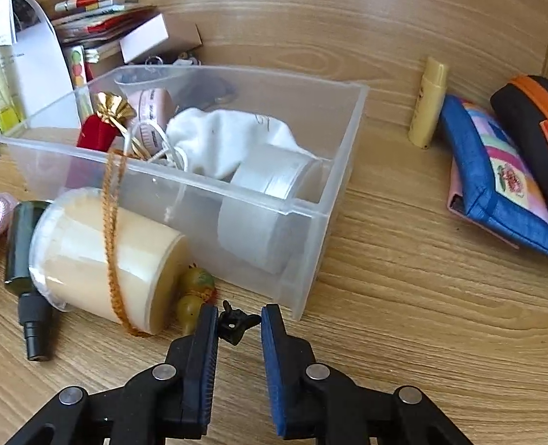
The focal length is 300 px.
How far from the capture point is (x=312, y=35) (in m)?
0.303

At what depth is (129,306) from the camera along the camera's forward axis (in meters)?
0.114

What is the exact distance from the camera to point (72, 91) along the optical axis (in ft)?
0.729

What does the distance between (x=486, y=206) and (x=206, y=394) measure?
0.201 metres

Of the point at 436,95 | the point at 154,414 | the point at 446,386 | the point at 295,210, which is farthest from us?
the point at 436,95

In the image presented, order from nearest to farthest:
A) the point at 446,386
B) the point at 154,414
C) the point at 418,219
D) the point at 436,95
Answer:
the point at 154,414 < the point at 446,386 < the point at 418,219 < the point at 436,95

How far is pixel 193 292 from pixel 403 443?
0.406 ft

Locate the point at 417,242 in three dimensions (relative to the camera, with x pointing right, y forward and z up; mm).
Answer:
(106, 205, -13)

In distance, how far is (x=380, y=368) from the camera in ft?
0.456

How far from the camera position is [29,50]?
0.247 metres

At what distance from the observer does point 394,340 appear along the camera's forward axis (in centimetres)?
15.1

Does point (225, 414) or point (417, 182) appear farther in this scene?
point (417, 182)

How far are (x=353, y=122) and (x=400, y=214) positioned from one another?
0.099m

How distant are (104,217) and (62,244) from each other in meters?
0.023

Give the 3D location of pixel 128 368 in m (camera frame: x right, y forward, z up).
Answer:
(-0.073, 0.129, -0.075)

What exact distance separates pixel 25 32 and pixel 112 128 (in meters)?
0.252

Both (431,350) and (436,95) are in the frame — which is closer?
(431,350)

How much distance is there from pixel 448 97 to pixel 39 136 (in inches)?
16.12

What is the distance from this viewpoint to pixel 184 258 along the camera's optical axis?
0.150 m

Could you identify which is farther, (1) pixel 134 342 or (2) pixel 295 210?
(1) pixel 134 342

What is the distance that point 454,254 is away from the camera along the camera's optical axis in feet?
0.652

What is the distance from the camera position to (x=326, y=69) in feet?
1.071

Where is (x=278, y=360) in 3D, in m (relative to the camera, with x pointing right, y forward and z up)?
(0.002, 0.081, -0.040)
